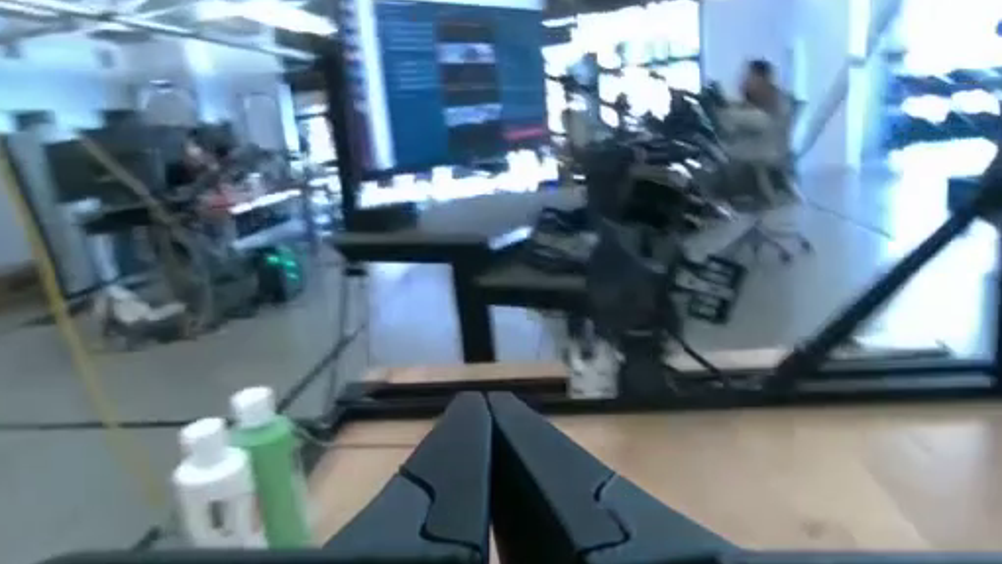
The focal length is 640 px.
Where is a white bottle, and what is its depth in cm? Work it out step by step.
Pixel: (213, 484)
Edges: (178, 493), (251, 478)
Span in the image = √((251 − 178)² + (493 − 478)²) = 75 px
Actual span ≈ 4.7 cm
Distance = focal length × actual span / span in the image = 640 × 4.7 / 75 = 40.1 cm
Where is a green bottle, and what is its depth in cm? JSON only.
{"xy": [266, 437], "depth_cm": 45.8}
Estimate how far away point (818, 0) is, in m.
4.560
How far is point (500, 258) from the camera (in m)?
1.237
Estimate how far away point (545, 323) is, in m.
1.150
